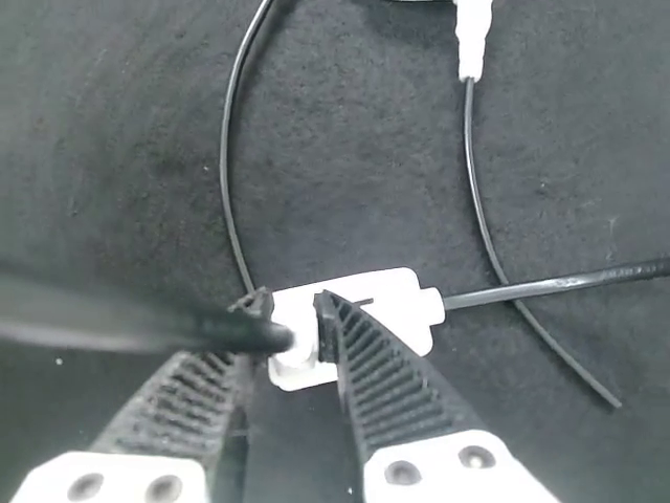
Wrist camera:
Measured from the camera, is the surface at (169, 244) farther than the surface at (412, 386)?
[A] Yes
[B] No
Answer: A
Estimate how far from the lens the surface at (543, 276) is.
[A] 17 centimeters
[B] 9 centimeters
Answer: A
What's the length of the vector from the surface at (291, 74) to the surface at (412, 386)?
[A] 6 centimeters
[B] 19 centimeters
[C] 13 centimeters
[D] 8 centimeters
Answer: C
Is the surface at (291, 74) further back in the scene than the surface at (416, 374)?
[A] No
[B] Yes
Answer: B
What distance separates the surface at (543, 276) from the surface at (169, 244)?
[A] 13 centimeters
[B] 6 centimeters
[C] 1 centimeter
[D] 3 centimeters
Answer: A
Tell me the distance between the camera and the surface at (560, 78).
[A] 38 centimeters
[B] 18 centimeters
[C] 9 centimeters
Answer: B
